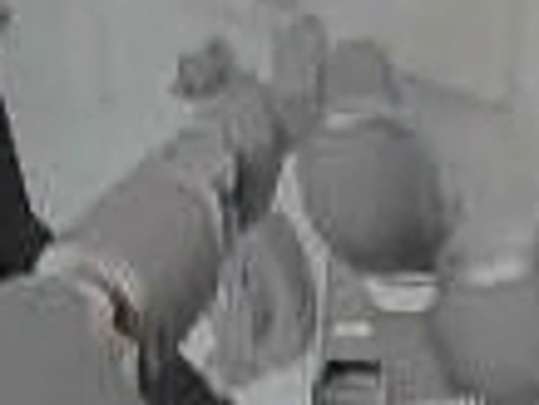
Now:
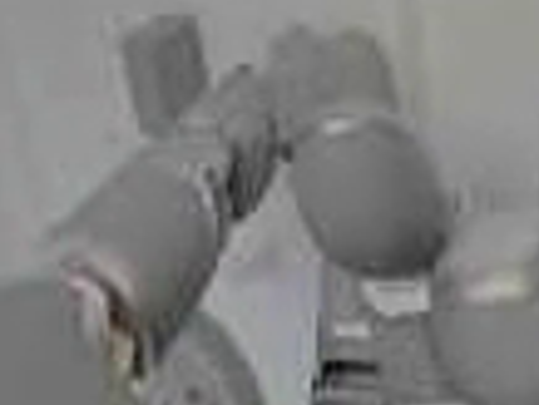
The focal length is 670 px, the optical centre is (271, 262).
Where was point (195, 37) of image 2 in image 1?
out of view
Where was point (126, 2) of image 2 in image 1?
out of view
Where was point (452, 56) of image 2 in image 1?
out of view
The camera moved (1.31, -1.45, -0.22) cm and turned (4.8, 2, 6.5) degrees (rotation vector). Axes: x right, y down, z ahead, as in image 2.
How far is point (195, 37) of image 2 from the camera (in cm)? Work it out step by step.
Match in image 1: out of view, so can't triangulate
Depth by eye ~ 16.1 cm
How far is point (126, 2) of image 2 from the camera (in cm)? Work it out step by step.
Match in image 1: out of view, so can't triangulate
Depth by eye ~ 17.9 cm
